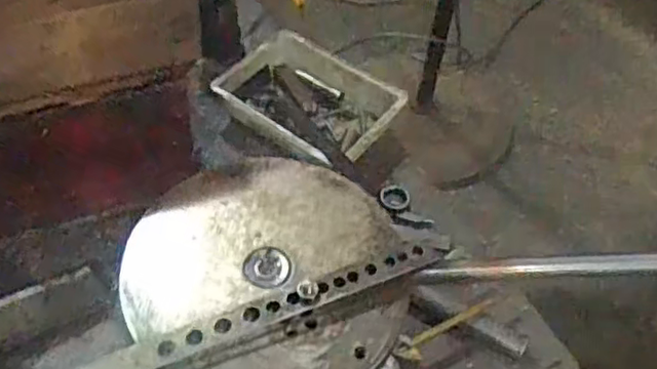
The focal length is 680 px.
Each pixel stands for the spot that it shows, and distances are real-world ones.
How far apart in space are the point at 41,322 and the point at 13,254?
171mm

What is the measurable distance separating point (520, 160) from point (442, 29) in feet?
1.184

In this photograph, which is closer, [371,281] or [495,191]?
[371,281]

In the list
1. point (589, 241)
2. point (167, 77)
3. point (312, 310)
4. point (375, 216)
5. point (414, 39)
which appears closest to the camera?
point (312, 310)

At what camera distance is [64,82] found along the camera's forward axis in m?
0.503

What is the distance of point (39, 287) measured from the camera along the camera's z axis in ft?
1.518

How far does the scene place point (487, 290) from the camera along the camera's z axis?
61.2 cm

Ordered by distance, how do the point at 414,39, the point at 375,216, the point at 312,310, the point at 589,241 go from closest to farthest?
the point at 312,310 → the point at 375,216 → the point at 589,241 → the point at 414,39

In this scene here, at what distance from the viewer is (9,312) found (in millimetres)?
454

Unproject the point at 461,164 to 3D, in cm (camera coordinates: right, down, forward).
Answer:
(31.8, -4.8, 162.8)

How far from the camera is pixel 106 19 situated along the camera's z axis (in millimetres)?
483

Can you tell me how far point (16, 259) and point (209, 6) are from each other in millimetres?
333

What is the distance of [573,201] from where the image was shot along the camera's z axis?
1.598m

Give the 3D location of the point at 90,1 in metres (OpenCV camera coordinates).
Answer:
(-0.164, -0.126, 0.468)

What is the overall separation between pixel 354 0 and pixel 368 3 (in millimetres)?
42

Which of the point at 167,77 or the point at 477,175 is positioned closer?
the point at 167,77

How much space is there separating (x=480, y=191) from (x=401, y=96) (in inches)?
37.99

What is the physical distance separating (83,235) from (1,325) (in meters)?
0.187

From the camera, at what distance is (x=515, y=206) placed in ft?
5.290

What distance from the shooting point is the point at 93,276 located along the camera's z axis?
1.562 ft

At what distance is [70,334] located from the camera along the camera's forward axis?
1.543 feet

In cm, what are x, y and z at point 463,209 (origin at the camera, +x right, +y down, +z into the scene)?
(32.2, 6.0, 162.0)

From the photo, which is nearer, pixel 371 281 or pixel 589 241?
pixel 371 281
